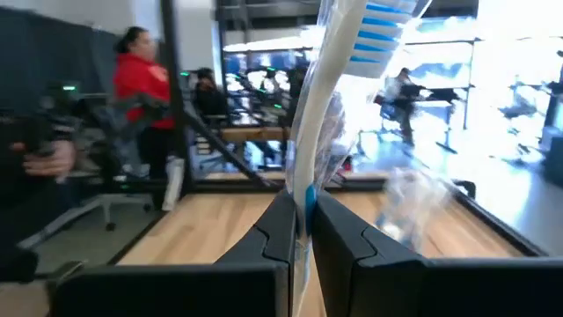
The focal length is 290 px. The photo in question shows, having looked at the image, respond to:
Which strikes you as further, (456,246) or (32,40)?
(32,40)

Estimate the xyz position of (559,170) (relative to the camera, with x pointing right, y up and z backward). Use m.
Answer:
(2.629, -0.140, -2.664)

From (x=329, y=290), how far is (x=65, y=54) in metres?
3.22

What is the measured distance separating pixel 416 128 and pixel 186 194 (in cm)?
368.0

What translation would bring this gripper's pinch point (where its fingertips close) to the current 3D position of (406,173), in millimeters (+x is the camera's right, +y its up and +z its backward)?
(167, -6, -289)

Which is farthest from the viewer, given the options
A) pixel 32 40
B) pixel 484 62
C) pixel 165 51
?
pixel 484 62

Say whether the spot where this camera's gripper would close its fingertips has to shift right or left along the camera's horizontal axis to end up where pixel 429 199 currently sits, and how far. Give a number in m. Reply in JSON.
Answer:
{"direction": "right", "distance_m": 0.178}

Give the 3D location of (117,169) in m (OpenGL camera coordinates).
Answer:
(-0.487, -0.042, -0.853)

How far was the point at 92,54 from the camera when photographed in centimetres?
276.8

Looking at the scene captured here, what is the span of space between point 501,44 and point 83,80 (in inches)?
190.21

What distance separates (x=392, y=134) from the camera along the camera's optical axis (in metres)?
3.82

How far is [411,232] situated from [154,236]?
499 millimetres

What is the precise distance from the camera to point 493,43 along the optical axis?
3.66 meters

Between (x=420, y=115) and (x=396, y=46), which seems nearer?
(x=396, y=46)

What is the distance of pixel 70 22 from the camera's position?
2.69m

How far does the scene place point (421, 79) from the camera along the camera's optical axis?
3.81 meters

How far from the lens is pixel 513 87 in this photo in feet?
11.68

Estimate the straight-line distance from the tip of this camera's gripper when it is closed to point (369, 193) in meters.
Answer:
0.71

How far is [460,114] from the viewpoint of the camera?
379.3 cm

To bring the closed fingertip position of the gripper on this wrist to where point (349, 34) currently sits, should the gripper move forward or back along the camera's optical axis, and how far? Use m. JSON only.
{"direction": "back", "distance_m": 0.021}

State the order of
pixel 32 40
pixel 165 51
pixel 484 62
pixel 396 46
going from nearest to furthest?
pixel 396 46, pixel 165 51, pixel 32 40, pixel 484 62

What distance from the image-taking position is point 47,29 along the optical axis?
2389 mm

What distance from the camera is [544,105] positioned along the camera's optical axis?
3318 mm

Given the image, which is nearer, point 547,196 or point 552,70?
point 547,196

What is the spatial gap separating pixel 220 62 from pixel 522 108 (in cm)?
377.0

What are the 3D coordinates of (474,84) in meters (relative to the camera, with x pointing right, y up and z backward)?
(2.600, 0.953, -3.777)

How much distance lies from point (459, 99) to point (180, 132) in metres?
4.03
